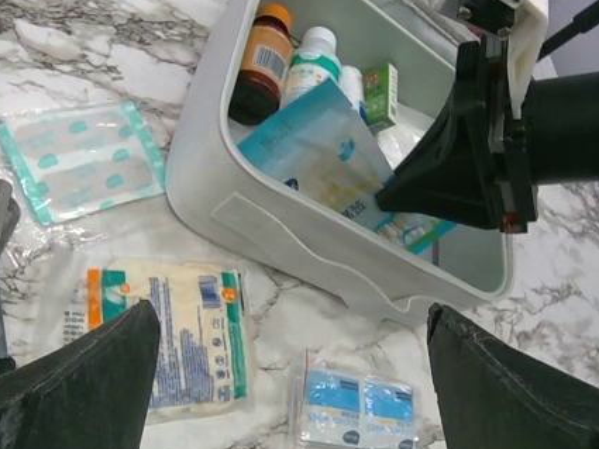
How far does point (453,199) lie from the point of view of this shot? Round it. Close to 34 centimetres.
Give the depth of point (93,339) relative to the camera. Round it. 11 centimetres, roughly.
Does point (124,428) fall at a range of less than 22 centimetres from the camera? yes
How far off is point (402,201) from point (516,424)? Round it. Roughly 28 centimetres.
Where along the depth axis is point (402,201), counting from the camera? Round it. That's 36 centimetres.
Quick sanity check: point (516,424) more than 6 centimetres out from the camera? yes
